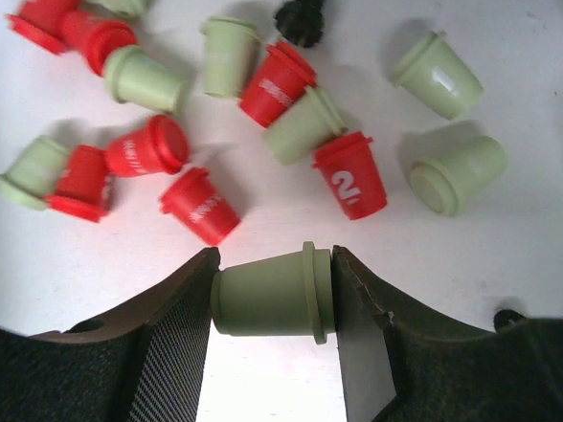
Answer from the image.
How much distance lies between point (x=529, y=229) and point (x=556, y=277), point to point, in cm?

about 3.0 cm

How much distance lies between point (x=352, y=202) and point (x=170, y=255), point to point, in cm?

about 12.0 cm

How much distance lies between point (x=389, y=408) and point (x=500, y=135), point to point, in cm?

about 20.1 cm

